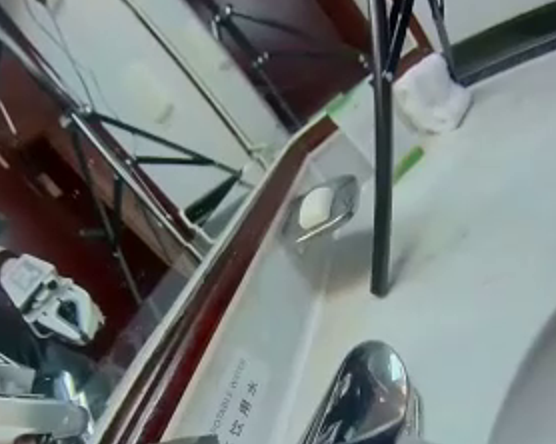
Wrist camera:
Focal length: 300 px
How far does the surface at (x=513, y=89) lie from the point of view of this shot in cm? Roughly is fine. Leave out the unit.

46

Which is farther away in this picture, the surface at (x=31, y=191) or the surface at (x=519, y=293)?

surface at (x=31, y=191)

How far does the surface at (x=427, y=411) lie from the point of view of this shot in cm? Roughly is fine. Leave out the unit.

16

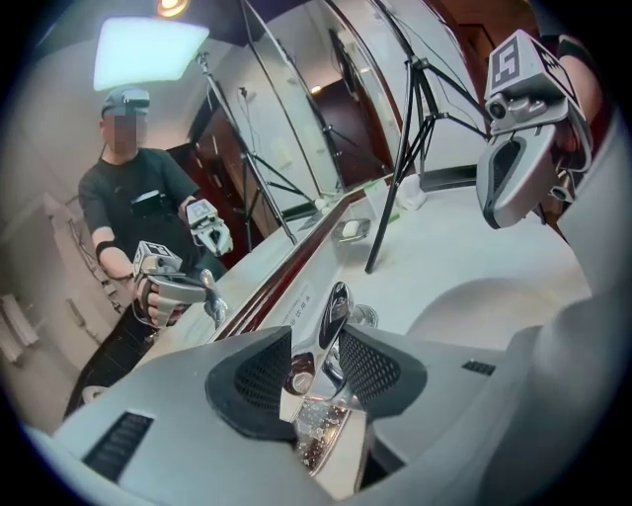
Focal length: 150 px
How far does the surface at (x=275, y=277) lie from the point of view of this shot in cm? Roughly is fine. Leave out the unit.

22

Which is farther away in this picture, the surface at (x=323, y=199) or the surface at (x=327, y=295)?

surface at (x=323, y=199)

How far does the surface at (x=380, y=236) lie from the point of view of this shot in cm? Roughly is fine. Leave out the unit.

29

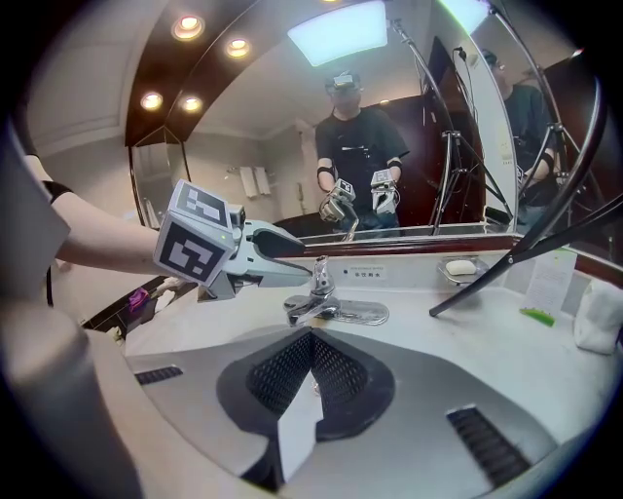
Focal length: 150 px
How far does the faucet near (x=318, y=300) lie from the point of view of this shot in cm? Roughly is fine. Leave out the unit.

29

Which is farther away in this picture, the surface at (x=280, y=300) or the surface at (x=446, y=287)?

surface at (x=280, y=300)

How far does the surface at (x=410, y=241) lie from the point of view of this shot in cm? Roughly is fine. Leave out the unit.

29

